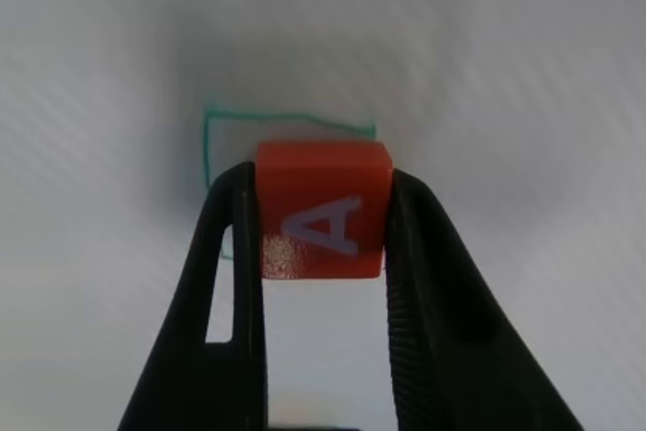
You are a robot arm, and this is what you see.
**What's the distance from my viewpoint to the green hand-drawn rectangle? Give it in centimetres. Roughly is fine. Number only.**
12

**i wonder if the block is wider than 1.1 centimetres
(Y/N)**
Y.

